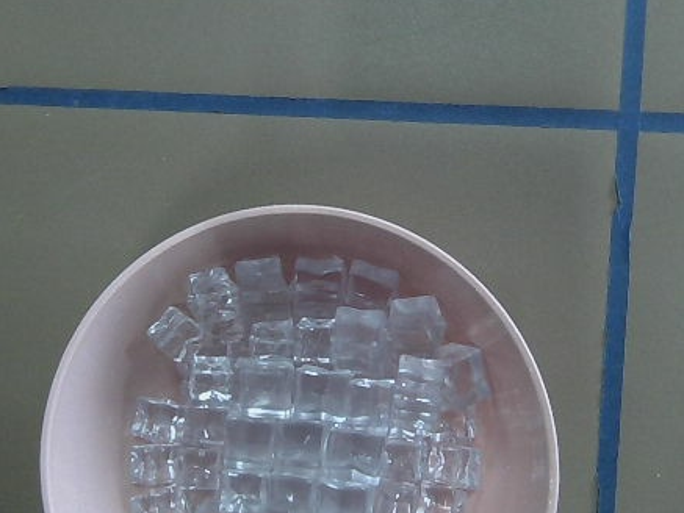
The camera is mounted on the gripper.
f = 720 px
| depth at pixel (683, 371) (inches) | 14 |
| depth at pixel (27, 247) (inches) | 16 |
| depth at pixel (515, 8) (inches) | 15 |
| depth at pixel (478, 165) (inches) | 15 |
